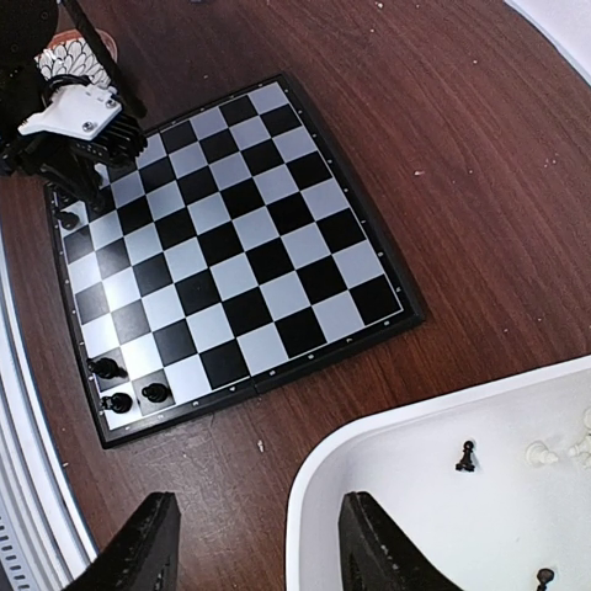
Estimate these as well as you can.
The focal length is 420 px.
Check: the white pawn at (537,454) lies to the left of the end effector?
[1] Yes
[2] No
2

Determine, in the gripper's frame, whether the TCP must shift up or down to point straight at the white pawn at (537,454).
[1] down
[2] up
1

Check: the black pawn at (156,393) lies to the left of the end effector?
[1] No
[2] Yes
2

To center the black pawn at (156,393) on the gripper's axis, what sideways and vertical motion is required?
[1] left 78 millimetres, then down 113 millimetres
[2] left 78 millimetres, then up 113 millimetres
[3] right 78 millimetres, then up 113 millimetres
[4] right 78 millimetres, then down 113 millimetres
1

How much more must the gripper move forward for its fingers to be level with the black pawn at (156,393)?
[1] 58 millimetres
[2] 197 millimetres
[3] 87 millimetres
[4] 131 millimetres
2

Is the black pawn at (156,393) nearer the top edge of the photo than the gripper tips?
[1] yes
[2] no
1

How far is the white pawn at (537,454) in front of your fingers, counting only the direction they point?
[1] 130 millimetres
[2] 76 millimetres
1

